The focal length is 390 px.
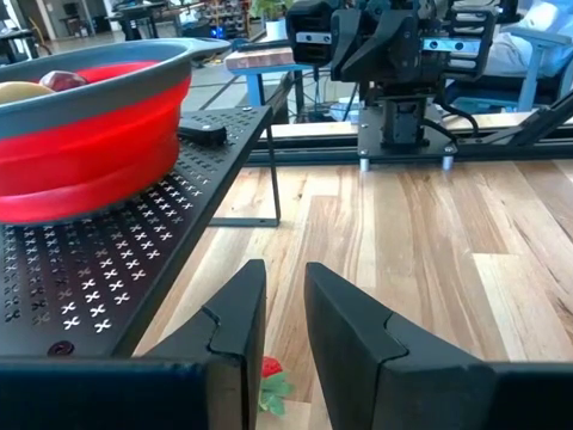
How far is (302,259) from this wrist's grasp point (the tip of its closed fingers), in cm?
28.8

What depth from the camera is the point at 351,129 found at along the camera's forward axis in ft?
2.201

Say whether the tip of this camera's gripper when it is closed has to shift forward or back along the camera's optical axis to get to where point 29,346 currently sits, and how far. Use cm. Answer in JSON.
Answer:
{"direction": "forward", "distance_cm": 3.6}

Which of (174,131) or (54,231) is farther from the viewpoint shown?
(174,131)

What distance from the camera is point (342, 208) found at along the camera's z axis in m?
0.474

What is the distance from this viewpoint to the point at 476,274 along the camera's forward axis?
14.13 inches

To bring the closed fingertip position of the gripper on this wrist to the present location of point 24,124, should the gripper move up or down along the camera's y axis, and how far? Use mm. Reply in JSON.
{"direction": "up", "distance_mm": 60}

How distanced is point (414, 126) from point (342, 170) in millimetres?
112

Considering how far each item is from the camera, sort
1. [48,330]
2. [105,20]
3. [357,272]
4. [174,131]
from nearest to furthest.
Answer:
[48,330]
[174,131]
[357,272]
[105,20]

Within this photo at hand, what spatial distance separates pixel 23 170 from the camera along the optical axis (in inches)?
7.21

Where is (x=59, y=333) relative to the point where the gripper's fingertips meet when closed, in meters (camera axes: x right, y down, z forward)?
(-0.094, 0.029, 0.041)

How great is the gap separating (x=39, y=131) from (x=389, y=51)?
284 mm

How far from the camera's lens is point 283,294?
1.166ft

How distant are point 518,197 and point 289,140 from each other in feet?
1.064

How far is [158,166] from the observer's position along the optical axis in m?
0.241

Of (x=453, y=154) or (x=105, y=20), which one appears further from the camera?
(x=105, y=20)

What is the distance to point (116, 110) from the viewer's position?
18.6 cm

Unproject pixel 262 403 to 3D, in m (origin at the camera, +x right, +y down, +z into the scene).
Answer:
(-0.016, 0.121, 0.246)

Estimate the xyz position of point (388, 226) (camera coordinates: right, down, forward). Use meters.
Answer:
(0.110, 0.012, 0.433)

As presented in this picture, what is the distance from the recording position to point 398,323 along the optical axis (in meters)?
0.072

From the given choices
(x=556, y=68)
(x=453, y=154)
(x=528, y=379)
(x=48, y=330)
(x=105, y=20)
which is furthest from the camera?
(x=105, y=20)

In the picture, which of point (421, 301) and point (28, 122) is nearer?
point (28, 122)

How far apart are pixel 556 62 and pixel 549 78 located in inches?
3.54

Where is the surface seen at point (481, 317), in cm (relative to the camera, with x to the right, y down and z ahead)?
(15.2, 8.0, 31.6)

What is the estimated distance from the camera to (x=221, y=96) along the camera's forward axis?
3.962m

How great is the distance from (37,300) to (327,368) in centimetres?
15.2

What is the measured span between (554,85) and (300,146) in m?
1.728
